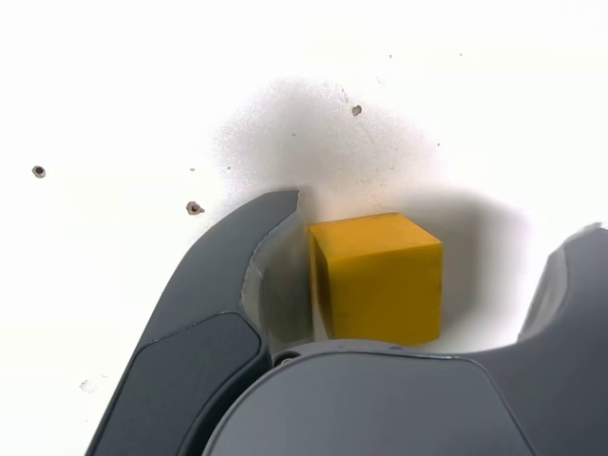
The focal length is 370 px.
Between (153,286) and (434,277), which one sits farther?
(153,286)

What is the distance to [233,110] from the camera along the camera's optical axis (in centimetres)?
13.9

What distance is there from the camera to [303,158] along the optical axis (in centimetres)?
14.8

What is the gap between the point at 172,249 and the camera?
0.498ft

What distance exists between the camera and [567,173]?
16.5 centimetres

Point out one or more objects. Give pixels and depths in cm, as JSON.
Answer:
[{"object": "yellow cube", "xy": [380, 280], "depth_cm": 11.8}]

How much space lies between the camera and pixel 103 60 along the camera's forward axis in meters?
0.13

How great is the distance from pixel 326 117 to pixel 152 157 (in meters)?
0.07

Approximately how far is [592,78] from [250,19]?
142mm

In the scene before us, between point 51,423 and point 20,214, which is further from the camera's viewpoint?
point 51,423

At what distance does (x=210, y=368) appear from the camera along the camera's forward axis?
66mm

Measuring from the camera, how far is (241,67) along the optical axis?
0.14m

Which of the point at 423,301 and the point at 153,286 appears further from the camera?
the point at 153,286

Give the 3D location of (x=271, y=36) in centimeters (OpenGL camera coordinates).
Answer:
(-1.1, 6.9, -13.3)

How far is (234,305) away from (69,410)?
0.477 feet

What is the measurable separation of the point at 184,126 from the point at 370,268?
8.5 cm

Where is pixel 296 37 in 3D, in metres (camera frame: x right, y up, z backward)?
(-0.002, 0.070, -0.134)

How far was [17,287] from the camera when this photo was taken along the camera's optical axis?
0.486 feet
